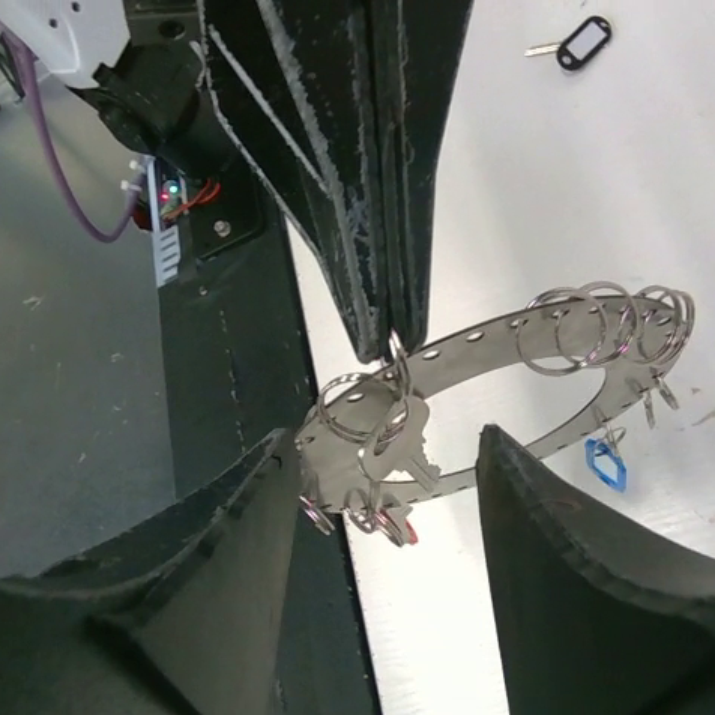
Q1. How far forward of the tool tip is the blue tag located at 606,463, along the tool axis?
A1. Around 12 centimetres to go.

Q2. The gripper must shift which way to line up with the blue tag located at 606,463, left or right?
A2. Right.

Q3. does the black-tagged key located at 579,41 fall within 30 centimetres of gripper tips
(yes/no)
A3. no

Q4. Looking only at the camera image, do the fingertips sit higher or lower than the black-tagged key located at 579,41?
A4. The fingertips are lower in the camera image.

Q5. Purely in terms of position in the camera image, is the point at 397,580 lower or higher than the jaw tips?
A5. In the camera image, the point at 397,580 appears lower than the jaw tips.

